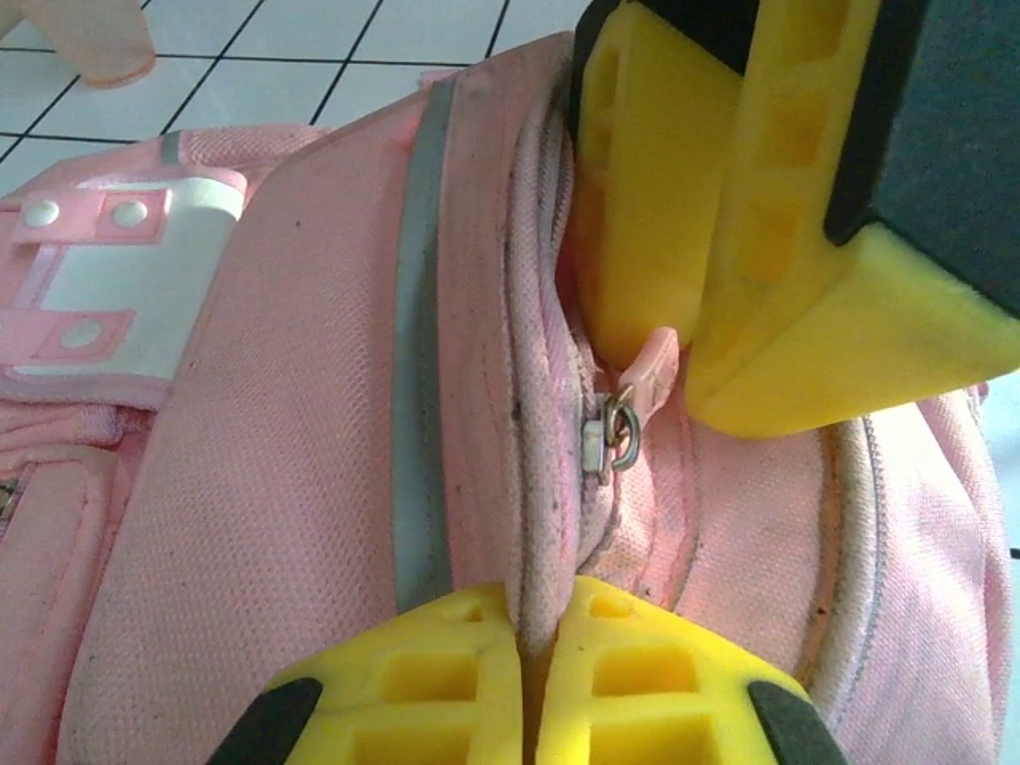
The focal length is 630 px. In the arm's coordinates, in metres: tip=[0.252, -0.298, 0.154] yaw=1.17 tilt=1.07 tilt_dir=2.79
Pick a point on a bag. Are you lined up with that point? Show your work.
Bag: at (309, 402)
Where the gripper would land, going straight down: (516, 615)
Error right in the picture ≈ -0.054 m
Error up in the picture ≈ 0.062 m
Picture right, in the arm's axes = (cos(yaw), sin(yaw)) = (cos(1.17), sin(1.17)) = (0.390, 0.921)
Picture up, in the arm's axes = (-sin(yaw), cos(yaw)) = (-0.921, 0.390)
Move = error right × picture right + error up × picture up = -0.054 × (0.390, 0.921) + 0.062 × (-0.921, 0.390) = (-0.078, -0.026) m
Goal = tip + move = (0.252, -0.298) + (-0.078, -0.026) = (0.174, -0.324) m
Distance to move = √((-0.078)² + (-0.026)²) = 0.082 m
Lined up (within 0.02 m)? 0.082 ≥ 0.02, so no
